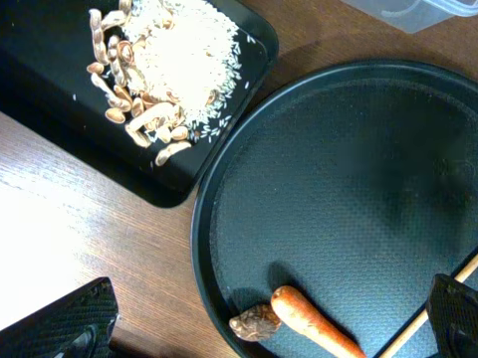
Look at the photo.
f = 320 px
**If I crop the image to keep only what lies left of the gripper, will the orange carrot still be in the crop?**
no

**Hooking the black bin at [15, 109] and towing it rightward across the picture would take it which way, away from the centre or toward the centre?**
toward the centre

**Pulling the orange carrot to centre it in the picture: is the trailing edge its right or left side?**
right

